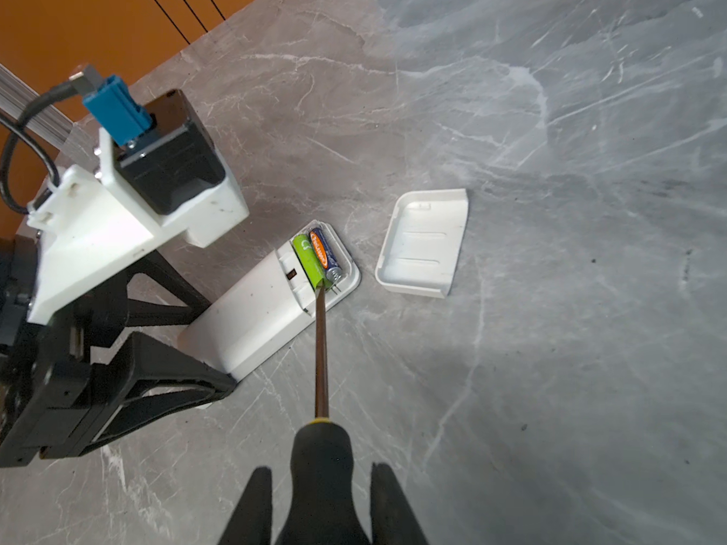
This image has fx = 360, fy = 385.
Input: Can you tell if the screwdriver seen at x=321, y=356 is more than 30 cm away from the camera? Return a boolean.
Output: False
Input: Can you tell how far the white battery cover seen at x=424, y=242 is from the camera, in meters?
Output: 0.201 m
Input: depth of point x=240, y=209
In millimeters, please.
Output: 147 mm
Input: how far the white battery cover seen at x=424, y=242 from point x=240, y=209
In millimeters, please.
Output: 100 mm
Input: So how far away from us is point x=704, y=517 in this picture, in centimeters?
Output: 12.1 cm
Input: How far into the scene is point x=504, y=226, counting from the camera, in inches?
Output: 7.5 in
